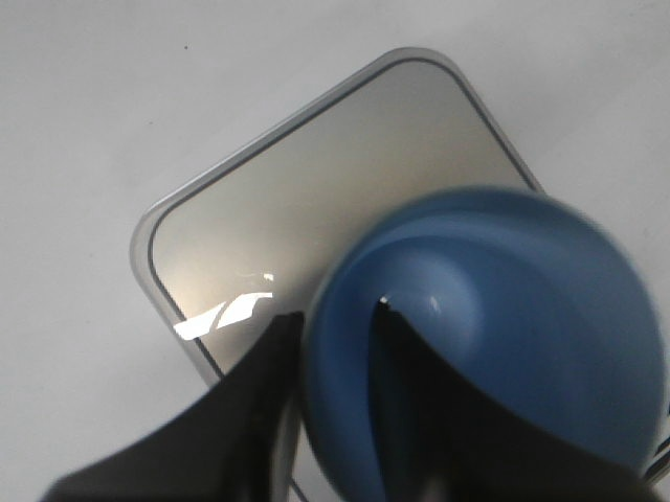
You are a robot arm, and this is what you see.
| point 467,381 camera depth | 90mm |
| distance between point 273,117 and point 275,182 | 49mm |
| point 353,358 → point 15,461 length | 151mm |
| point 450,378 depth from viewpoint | 91mm |
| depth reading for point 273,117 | 223mm |
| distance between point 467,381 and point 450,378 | 3mm |
